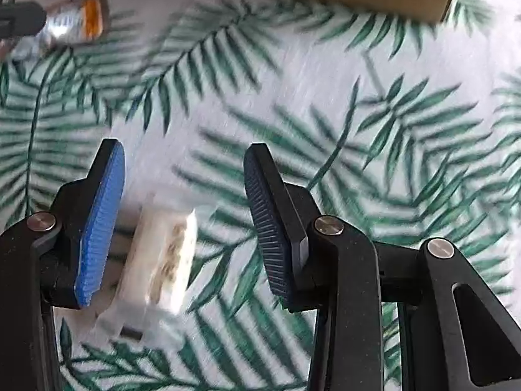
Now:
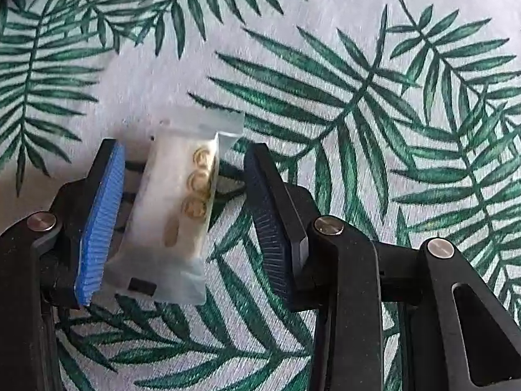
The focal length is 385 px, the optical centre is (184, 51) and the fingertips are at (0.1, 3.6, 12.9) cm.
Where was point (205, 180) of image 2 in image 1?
[183, 250]
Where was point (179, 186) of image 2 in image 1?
[161, 254]
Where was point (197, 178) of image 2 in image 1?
[176, 248]
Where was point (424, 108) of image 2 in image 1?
[385, 179]
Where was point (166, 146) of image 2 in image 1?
[152, 219]
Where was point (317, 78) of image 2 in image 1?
[287, 154]
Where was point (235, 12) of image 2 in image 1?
[216, 88]
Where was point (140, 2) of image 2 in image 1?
[130, 78]
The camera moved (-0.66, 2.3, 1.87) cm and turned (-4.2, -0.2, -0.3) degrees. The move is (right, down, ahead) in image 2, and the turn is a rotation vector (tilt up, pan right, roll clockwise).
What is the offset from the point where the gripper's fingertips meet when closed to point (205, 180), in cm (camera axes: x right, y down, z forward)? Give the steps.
Match in image 1: (183, 250)
Lens distortion: too large to triangulate
Depth ~ 11.1 cm
Right of the camera ~ 0.7 cm
Down from the camera ~ 3.9 cm
Offset = (right, down, depth) - fingertips = (0.7, 3.9, 11.1) - (0.1, 3.6, 12.9) = (0.6, 0.3, -1.8) cm
Is that point where the fingertips would close? yes
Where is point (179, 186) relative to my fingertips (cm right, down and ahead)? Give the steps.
Match in image 1: (161, 254)
Lens distortion: too large to triangulate
Depth ~ 11.1 cm
Right of the camera ~ -0.1 cm
Down from the camera ~ 4.1 cm
Offset = (right, down, depth) - fingertips = (-0.1, 4.1, 11.1) - (0.1, 3.6, 12.9) = (-0.2, 0.5, -1.8) cm
Is that point where the fingertips would close? yes
